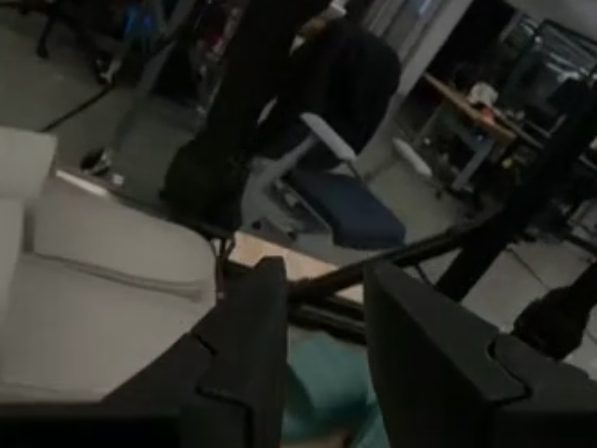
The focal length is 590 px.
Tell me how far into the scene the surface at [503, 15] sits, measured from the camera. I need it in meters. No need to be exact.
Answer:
5.1 m.
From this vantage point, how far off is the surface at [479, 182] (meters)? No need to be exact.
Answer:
4.9 m.
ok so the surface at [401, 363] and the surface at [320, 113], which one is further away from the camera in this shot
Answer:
The surface at [320, 113].
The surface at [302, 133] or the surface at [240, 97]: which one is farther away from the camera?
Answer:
The surface at [302, 133].
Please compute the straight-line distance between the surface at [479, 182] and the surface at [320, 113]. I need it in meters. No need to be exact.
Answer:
2.9 m.
